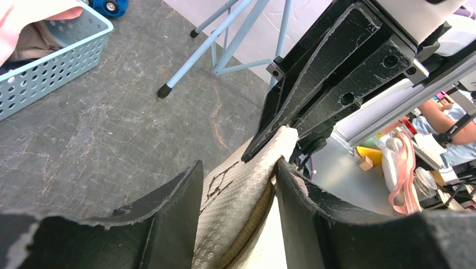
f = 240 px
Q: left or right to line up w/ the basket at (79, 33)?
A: left
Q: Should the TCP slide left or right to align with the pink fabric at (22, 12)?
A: left
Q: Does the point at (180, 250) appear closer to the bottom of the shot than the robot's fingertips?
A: yes
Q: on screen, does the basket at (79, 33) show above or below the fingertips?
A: above
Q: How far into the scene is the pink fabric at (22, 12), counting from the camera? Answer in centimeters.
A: 30 cm
